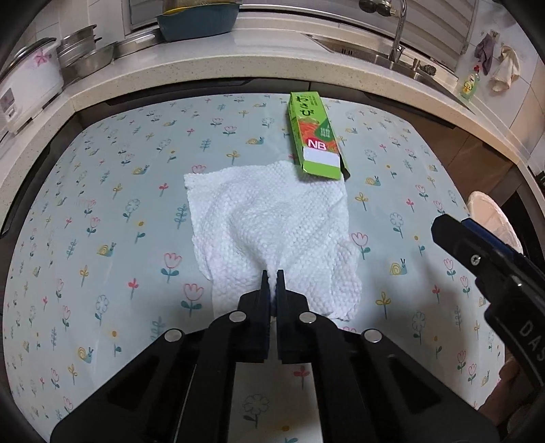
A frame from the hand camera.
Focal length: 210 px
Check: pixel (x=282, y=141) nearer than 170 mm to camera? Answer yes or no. no
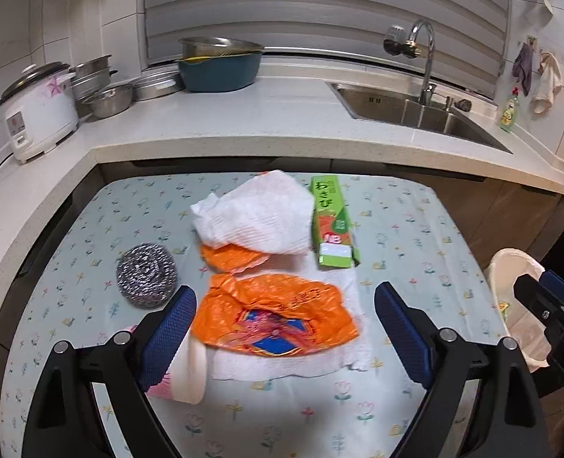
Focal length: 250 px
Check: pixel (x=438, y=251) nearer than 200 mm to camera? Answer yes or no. no
